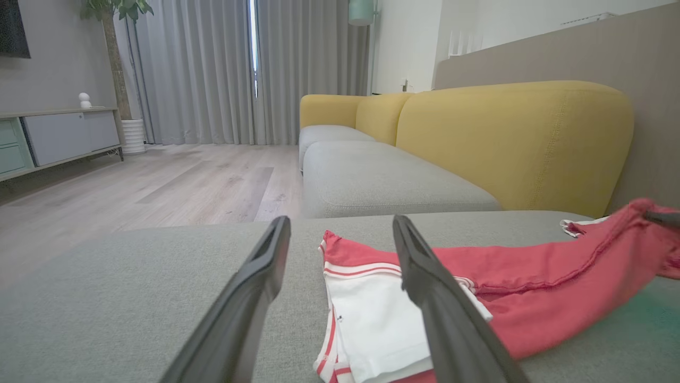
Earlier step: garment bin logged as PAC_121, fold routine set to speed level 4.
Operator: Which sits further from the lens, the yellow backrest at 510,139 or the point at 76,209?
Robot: point at 76,209
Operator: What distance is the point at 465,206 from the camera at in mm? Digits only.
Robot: 708
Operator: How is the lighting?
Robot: The room is evenly lit with soft, fairly bright light.
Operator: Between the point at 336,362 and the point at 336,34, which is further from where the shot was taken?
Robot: point at 336,34
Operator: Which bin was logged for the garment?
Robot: The garment bin was logged as PAC_121.
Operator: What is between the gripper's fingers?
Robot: Part of a red and white cloth
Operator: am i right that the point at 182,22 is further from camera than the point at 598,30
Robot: yes
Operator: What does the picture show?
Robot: A gripper is over a red and white garment on a grey cushioned surface, with a yellow and grey sofa, curtains and a plant in a living room behind.
